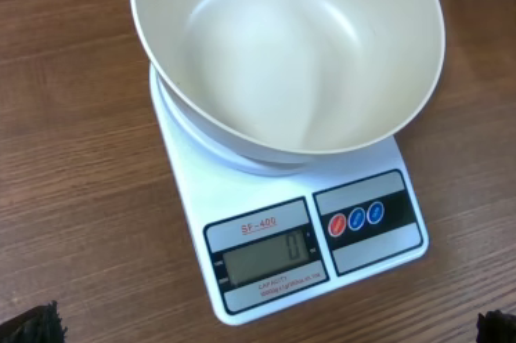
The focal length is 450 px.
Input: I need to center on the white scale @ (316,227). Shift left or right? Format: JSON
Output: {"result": "right"}
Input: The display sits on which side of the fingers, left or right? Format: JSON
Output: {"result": "left"}
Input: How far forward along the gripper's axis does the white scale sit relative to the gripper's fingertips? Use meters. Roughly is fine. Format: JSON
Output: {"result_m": 0.17}
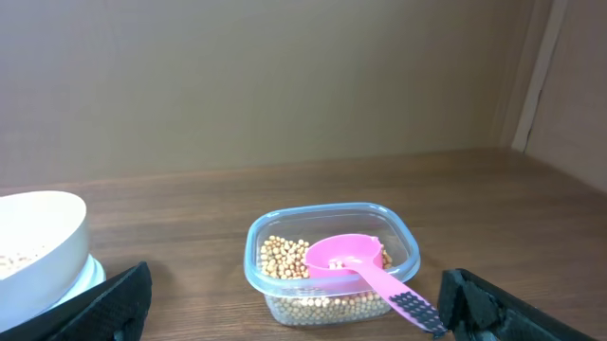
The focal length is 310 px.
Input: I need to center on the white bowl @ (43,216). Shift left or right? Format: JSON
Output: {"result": "left"}
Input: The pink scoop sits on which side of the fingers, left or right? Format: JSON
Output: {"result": "right"}
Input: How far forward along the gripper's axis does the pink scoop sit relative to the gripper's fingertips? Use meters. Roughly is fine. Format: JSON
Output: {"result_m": 0.18}
